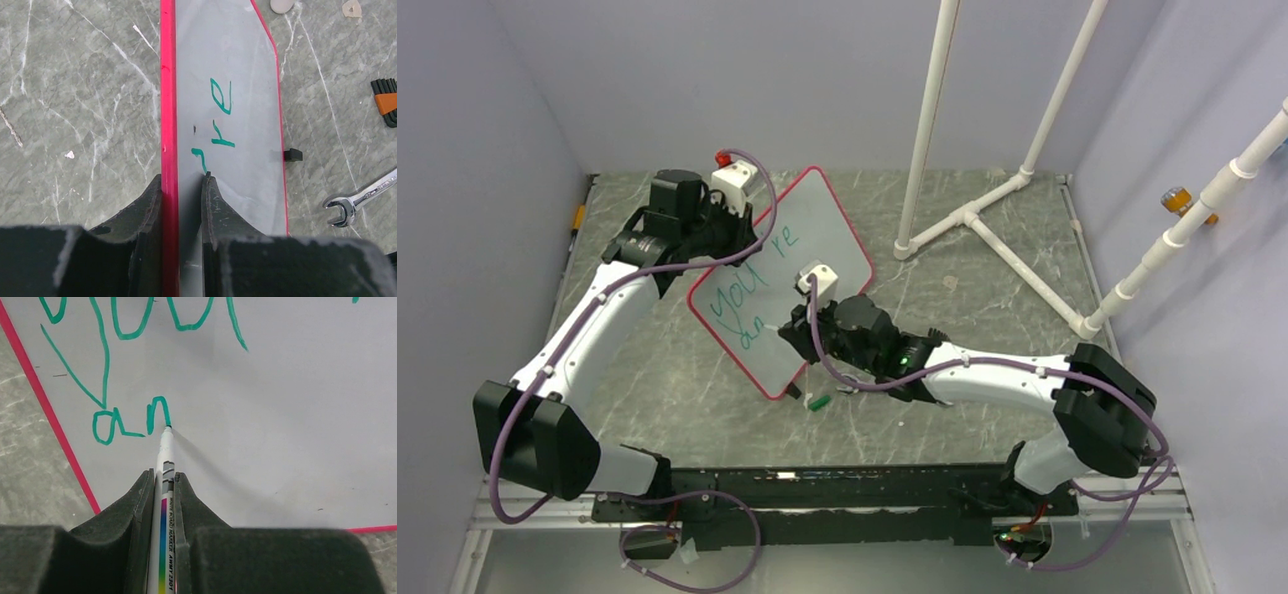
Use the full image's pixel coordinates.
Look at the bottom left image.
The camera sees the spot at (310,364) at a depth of 0.17 m.
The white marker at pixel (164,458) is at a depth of 0.15 m.
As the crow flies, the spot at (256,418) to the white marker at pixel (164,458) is 0.07 m.
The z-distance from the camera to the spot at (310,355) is 0.16 m.
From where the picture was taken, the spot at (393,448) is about 0.21 m away.
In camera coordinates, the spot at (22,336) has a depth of 0.15 m.
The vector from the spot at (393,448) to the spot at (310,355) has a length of 0.10 m.
